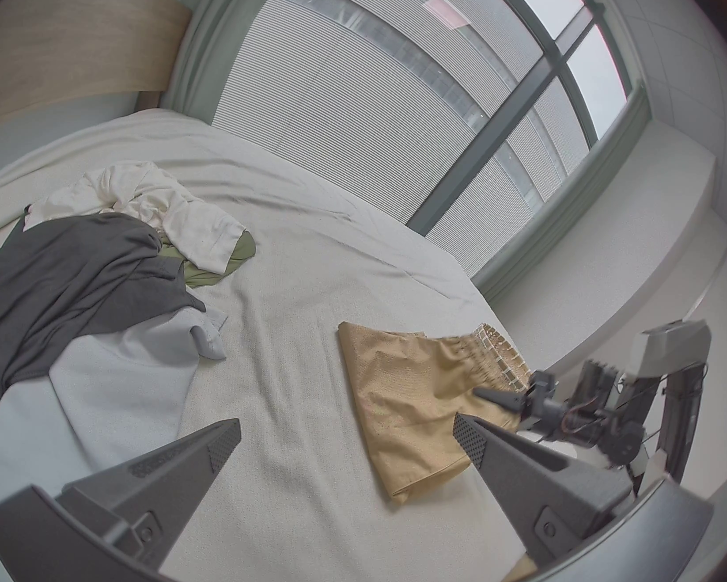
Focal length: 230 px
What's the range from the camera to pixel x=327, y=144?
Around 42.6 inches

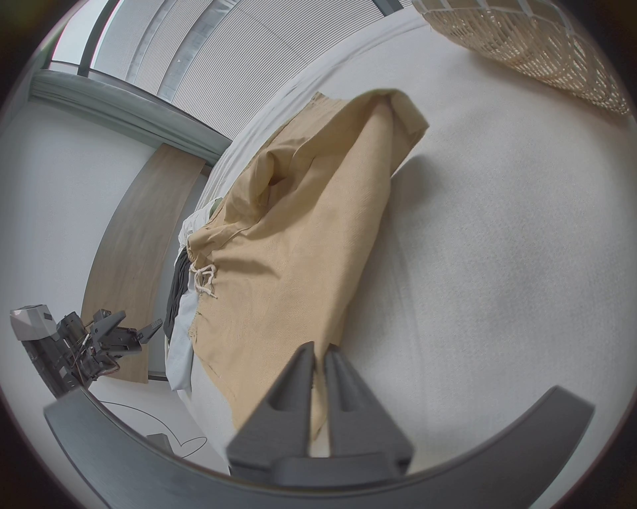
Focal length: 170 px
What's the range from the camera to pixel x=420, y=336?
Around 2.9 inches

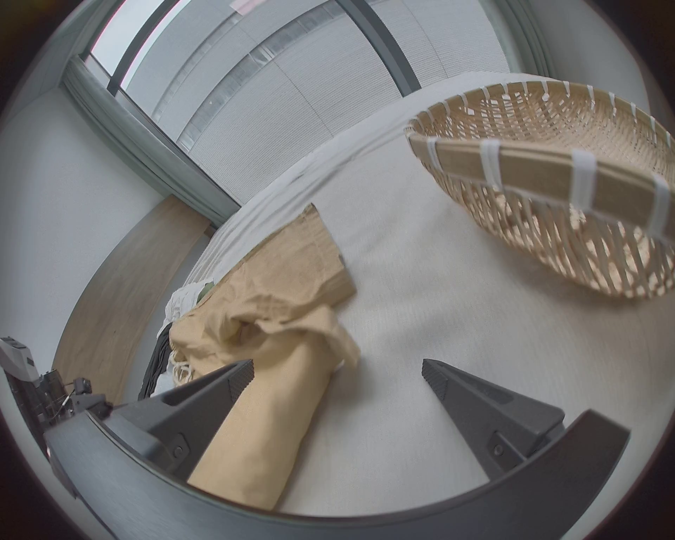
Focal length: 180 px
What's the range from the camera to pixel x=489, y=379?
Around 2.6 inches

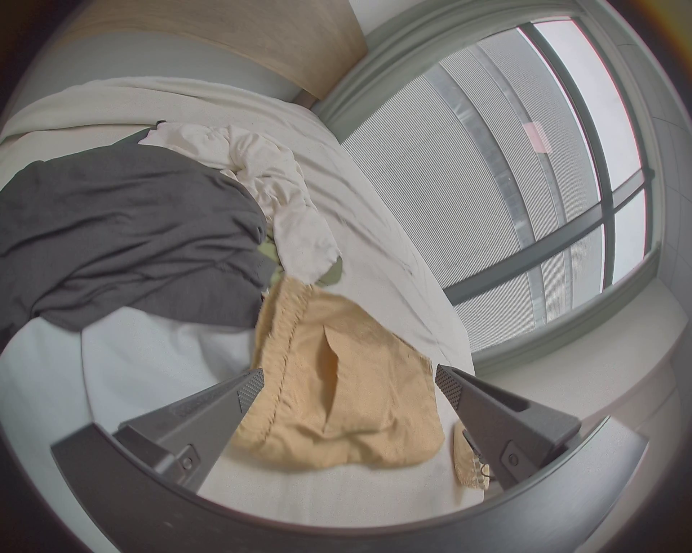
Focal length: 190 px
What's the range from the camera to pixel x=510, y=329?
Around 50.6 inches

